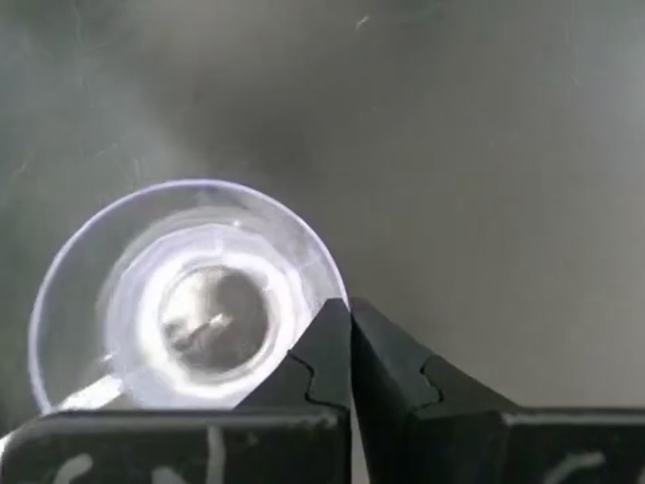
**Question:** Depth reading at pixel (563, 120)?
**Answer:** 203 millimetres.

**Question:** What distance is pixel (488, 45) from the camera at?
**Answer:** 205 millimetres.

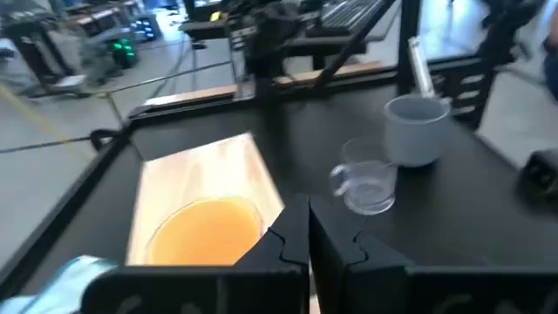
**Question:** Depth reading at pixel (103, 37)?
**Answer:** 4310 millimetres.

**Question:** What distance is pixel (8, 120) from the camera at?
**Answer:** 3468 millimetres.

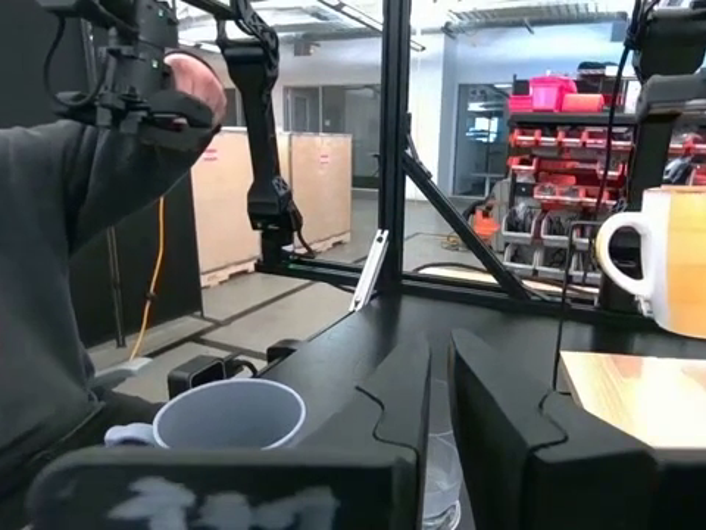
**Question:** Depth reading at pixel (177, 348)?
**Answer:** 2637 millimetres.

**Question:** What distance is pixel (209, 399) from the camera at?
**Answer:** 320 millimetres.

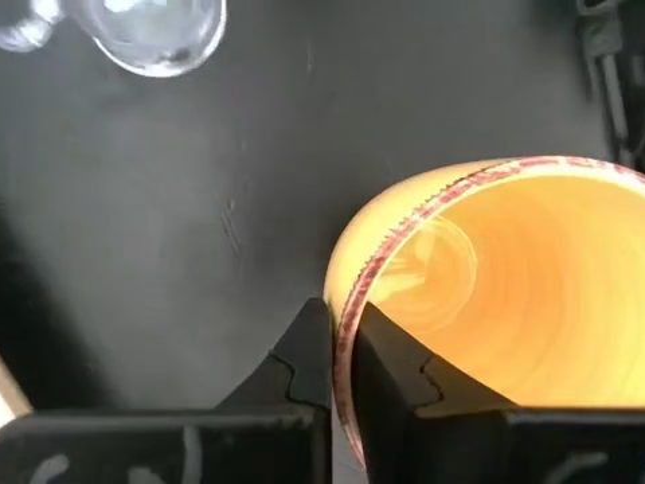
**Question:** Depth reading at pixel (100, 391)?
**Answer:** 213 millimetres.

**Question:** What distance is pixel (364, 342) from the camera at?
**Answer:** 82 millimetres.

